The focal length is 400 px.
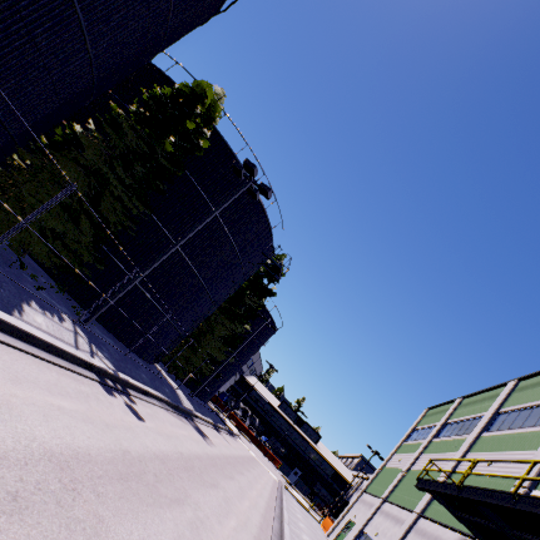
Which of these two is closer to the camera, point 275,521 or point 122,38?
point 122,38

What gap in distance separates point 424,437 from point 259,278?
20371 millimetres

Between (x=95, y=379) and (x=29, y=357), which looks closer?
(x=29, y=357)

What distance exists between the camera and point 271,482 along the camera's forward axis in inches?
1331

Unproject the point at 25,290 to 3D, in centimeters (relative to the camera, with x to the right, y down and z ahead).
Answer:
(-766, 68, 1249)

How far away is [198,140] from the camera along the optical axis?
67.3 ft

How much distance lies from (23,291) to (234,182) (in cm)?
1488

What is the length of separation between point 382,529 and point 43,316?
2373cm

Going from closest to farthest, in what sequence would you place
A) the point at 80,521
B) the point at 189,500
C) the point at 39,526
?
the point at 39,526 < the point at 80,521 < the point at 189,500

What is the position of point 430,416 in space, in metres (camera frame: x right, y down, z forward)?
(14.64, 13.55, 36.04)

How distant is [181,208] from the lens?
23.1 metres

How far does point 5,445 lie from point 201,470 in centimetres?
960

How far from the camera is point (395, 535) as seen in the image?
69.7ft

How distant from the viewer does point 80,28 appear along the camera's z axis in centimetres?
1094

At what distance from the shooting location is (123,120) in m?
15.6

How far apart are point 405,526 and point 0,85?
1011 inches

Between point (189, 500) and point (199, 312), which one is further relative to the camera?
point (199, 312)

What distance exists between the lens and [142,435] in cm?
1030

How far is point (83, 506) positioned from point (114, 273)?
1816 cm

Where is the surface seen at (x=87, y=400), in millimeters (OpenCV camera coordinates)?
(-4096, 2945, 8780)

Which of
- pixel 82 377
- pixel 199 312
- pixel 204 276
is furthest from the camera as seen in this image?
pixel 199 312

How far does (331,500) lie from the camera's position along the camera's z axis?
239ft

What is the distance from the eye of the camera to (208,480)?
41.5 feet
